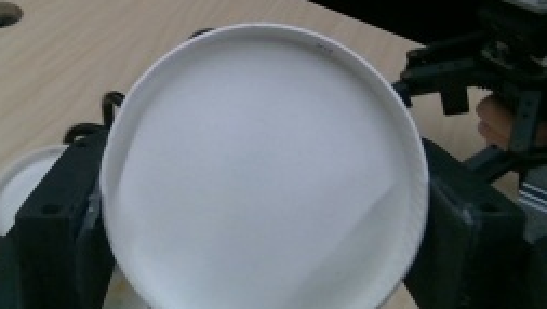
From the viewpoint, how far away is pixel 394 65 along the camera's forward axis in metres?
0.525

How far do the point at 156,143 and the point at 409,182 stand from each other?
0.044m

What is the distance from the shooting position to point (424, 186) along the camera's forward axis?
82 millimetres

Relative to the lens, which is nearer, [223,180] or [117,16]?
[223,180]

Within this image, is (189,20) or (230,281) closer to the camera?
(230,281)

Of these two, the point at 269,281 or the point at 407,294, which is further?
the point at 407,294

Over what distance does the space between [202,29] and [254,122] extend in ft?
1.428

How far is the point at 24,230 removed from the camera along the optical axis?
6.5 centimetres

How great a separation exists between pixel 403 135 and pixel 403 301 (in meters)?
0.278

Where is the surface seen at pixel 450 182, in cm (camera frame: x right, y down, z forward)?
(2.9, 0.5, 8.4)

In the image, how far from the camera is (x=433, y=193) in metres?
0.083

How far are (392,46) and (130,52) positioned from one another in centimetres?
29.4

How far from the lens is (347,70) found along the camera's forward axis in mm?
84

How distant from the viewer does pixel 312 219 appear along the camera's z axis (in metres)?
0.083

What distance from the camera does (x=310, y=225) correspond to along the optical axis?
83 millimetres

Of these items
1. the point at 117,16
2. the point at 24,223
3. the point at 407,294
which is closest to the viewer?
the point at 24,223

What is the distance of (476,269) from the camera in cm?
7.6

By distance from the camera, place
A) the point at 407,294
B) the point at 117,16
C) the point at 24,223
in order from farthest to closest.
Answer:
the point at 117,16, the point at 407,294, the point at 24,223

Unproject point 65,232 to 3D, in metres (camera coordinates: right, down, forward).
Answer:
(-0.030, 0.012, 0.066)

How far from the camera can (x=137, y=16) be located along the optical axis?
48.5 centimetres

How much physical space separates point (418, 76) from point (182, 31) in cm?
25.1

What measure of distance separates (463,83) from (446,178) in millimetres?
284

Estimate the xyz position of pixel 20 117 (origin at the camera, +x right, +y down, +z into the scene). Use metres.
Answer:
(-0.207, -0.030, 0.359)
